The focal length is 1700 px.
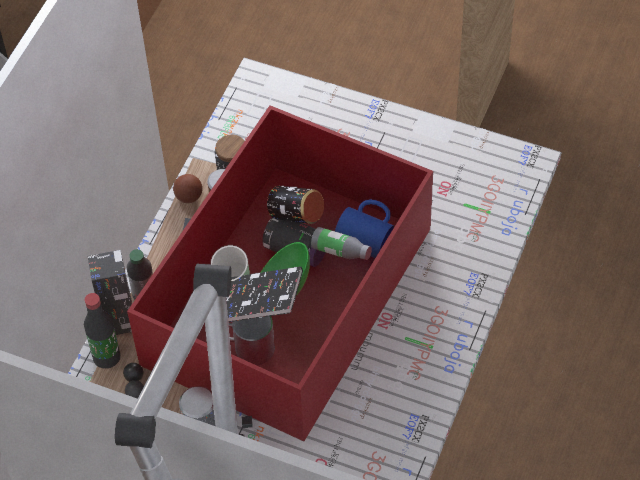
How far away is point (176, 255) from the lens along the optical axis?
3.562 metres

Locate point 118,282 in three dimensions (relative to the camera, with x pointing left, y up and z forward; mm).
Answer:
(417, -88, 3520)

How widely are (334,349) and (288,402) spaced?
146 mm

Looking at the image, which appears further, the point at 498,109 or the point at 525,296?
the point at 498,109

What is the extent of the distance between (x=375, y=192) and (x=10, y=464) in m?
0.997

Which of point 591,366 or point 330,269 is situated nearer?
point 330,269

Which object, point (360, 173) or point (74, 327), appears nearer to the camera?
point (360, 173)

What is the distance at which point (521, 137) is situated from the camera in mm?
4987

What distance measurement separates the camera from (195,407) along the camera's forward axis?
3.453 metres

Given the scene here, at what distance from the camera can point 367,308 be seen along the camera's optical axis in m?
3.577

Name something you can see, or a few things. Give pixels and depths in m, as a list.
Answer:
- book [263,294]: 3.468 m
- bottle [339,244]: 3.637 m

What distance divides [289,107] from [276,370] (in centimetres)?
71.9

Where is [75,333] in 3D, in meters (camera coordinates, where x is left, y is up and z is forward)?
(0.635, -0.243, 4.419)

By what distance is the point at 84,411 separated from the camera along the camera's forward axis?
3106 mm

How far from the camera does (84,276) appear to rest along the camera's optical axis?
4355 millimetres

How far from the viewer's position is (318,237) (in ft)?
12.002

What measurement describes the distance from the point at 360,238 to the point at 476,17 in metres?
1.089

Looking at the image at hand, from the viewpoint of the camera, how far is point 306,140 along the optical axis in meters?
3.770
